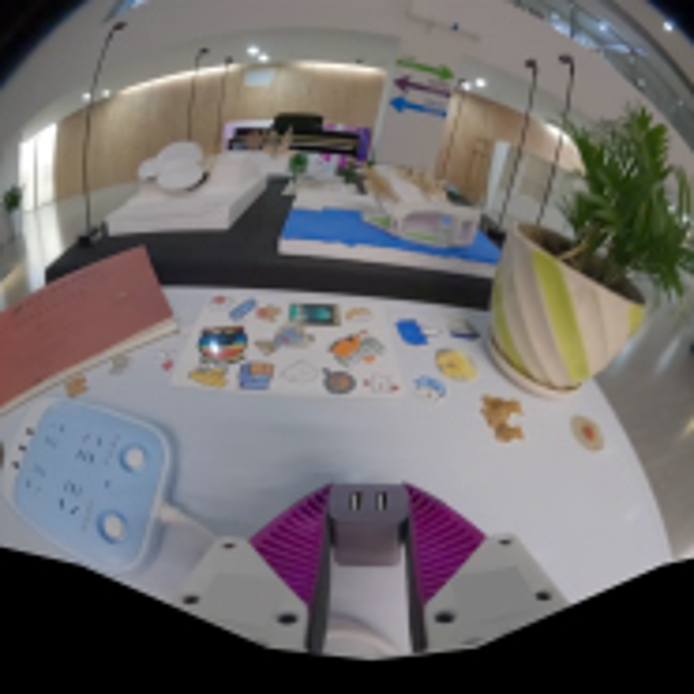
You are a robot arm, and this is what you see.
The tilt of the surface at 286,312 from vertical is 90°.
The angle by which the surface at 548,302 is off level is 83°.
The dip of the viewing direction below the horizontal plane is 39°.
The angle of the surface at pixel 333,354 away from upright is 89°.
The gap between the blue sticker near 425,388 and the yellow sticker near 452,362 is 2.0cm.
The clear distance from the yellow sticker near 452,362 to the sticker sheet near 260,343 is 4.0cm.
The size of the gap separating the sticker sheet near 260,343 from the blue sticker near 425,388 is 0.9cm.
